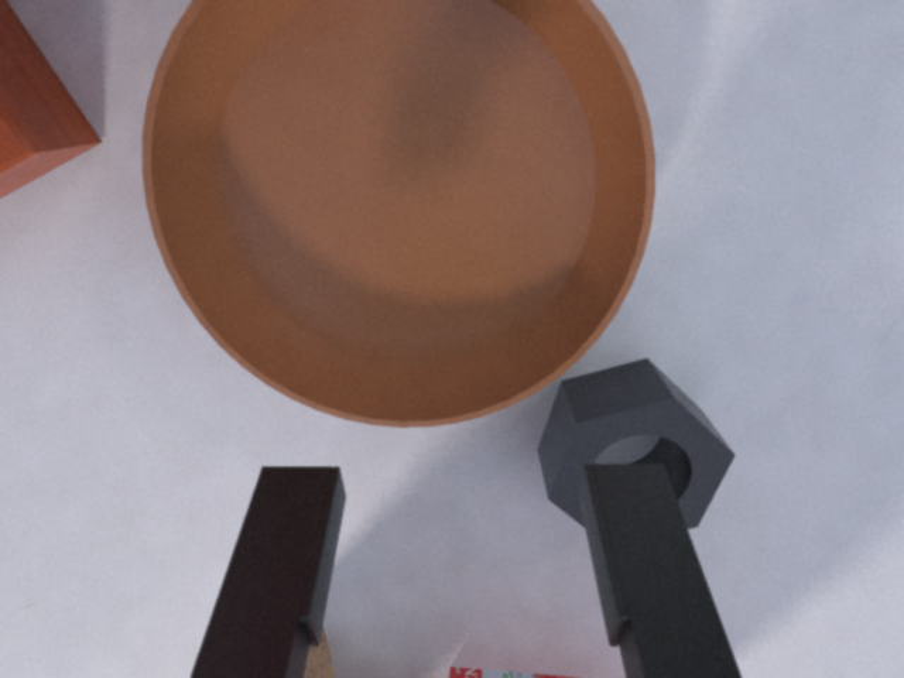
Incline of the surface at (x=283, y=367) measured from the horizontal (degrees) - 77°
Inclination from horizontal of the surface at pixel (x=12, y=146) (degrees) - 1°
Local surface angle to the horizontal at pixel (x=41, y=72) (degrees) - 90°
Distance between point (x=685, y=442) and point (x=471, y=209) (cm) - 7.2 cm
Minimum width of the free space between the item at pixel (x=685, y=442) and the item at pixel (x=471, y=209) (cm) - 1.2 cm
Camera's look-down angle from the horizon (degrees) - 66°
